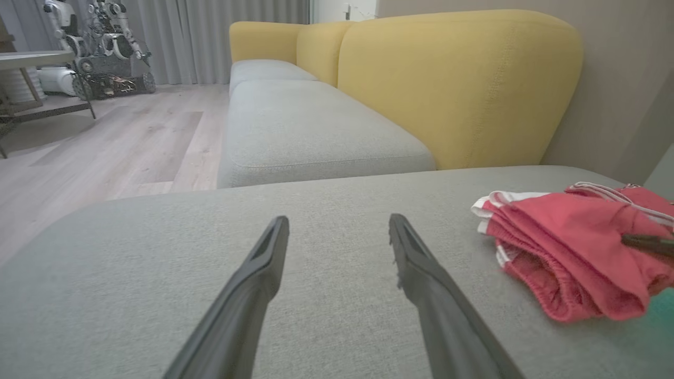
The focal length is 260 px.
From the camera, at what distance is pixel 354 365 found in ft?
0.619

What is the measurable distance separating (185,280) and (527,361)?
305 millimetres

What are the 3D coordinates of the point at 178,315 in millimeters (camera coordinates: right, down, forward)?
(-134, 98, 215)

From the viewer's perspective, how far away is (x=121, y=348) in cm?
18.9

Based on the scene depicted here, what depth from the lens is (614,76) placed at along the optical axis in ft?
1.904

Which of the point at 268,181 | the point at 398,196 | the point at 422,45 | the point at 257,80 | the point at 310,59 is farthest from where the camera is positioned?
the point at 310,59

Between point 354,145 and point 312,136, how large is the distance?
4.31 inches

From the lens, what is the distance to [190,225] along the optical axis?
0.320 metres

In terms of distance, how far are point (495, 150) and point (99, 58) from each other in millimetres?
3357

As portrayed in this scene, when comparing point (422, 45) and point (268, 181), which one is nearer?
point (268, 181)

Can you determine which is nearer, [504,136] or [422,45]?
[504,136]

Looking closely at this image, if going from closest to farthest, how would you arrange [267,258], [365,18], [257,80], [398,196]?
[267,258] → [398,196] → [257,80] → [365,18]

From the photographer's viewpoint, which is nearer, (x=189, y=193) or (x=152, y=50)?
(x=189, y=193)

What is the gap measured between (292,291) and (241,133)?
56.1cm

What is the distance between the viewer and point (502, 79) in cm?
57.6

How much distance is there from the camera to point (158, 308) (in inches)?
8.60

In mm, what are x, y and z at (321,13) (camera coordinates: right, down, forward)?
(-154, -1936, 2627)

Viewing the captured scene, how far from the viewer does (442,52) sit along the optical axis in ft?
2.309

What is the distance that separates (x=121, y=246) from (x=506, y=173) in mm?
641

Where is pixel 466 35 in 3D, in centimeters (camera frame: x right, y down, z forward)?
(32.8, -41.9, 63.8)

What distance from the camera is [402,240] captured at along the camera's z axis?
0.293 feet

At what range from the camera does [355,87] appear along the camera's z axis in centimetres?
128.6

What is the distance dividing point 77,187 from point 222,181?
3.146 ft
